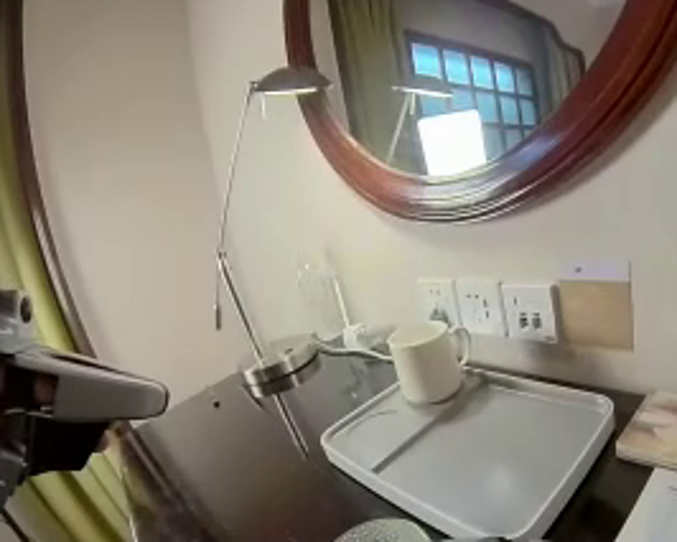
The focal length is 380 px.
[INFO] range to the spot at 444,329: 0.493 meters
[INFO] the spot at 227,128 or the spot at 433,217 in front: the spot at 433,217
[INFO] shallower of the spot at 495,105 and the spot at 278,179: the spot at 495,105
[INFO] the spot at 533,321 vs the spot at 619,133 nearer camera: the spot at 619,133
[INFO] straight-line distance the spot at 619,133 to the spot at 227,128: 1.194 meters
